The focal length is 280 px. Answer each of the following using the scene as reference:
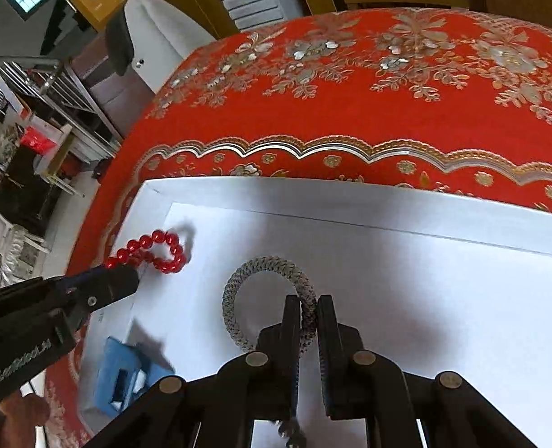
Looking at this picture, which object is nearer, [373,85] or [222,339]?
[222,339]

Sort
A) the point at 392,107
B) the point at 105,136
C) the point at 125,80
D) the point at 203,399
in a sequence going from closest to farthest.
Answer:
the point at 203,399, the point at 392,107, the point at 125,80, the point at 105,136

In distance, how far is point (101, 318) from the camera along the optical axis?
178 millimetres

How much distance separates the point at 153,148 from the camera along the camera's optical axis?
0.293 m

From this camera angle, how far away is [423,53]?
0.196 meters

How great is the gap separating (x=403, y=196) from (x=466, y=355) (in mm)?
84

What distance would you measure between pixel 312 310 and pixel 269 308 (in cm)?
3.3

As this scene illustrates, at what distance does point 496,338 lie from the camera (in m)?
0.095

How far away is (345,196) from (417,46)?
0.198 m

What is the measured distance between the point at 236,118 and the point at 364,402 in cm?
24.6

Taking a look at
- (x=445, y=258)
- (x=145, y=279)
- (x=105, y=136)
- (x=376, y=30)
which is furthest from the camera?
(x=105, y=136)

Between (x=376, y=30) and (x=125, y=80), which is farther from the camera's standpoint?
(x=125, y=80)

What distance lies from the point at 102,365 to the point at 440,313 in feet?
0.709

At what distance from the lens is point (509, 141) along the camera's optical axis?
0.433 ft

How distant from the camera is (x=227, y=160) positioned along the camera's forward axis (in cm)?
22.5

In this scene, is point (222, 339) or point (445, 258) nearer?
point (445, 258)

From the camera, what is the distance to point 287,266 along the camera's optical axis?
140mm

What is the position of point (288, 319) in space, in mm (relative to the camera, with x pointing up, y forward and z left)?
(-36, 101, -4)

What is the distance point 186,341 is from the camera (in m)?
0.164

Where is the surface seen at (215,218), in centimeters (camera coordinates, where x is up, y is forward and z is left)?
(0.4, 19.8, 4.4)

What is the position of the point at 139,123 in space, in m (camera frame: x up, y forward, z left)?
(0.146, 0.352, 0.201)

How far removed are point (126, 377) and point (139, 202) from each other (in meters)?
0.131

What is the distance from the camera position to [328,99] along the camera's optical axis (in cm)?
21.1
